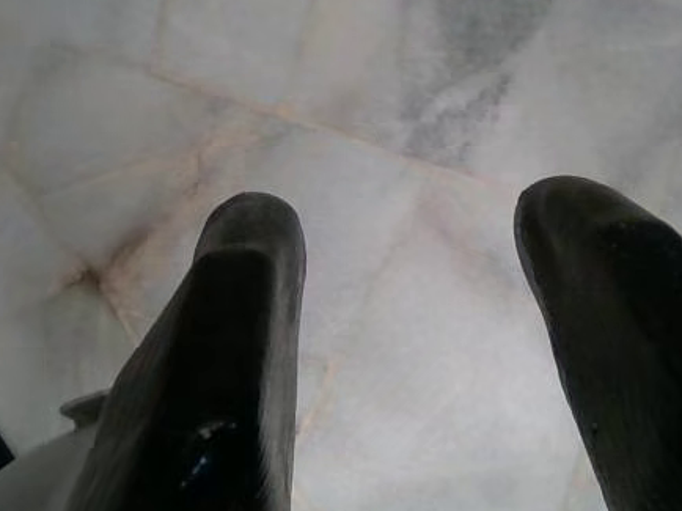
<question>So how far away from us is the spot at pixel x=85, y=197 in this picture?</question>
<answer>25.3 in</answer>
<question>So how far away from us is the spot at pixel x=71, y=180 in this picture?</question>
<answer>25.3 in</answer>
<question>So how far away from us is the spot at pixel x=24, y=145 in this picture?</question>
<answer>25.2 in</answer>
